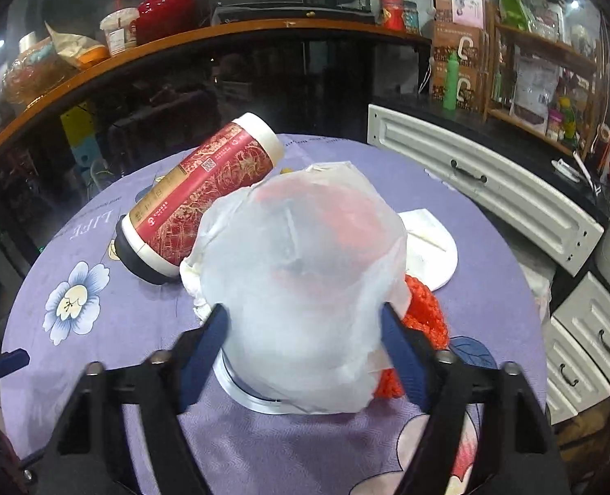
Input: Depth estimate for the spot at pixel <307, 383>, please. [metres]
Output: approximately 0.102 m
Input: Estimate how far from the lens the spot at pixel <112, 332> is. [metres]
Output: approximately 0.187 m
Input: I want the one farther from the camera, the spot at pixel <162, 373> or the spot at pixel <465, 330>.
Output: the spot at pixel <465, 330>
